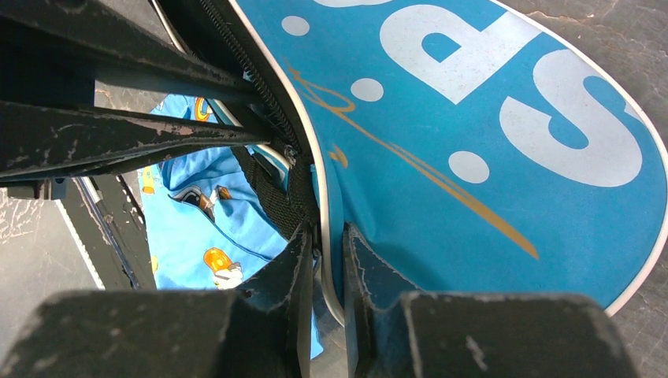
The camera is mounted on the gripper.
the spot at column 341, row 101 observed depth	19.0 centimeters
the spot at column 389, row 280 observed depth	8.3 centimeters
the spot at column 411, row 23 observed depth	22.4 centimeters
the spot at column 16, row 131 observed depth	8.7 centimeters
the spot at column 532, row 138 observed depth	18.5 centimeters
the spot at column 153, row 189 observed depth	38.8 centimeters
